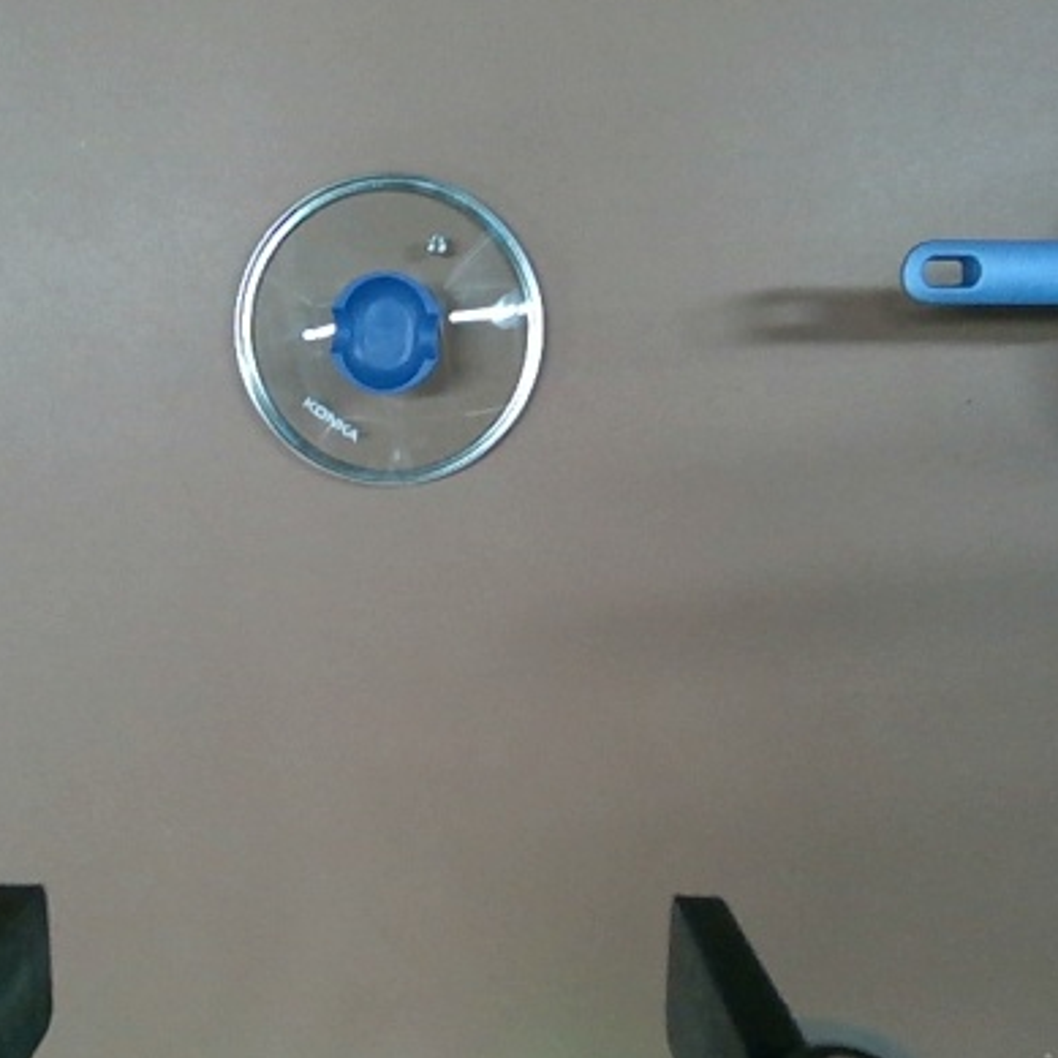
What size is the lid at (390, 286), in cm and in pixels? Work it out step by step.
Real span ≈ 17.1 cm
Edges: (390, 175), (390, 482)
Span in the image = 482 - 175 = 307 px
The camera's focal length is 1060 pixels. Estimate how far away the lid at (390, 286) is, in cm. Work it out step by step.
Distance = focal length * real span / span in the image = 1060 * 17.1 / 307 = 59.0 cm
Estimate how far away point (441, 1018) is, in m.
0.677
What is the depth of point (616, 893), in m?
0.661
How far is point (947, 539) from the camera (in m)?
0.619
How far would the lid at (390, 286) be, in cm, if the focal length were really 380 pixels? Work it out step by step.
Distance = focal length * real span / span in the image = 380 * 17.1 / 307 = 21.2 cm
